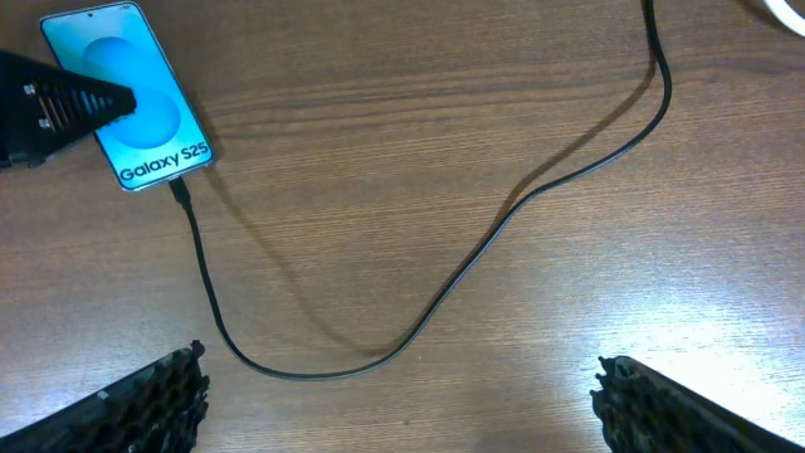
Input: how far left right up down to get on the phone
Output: 9.0 inches left and 2.9 inches up
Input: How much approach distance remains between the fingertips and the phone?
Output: 10.5 inches
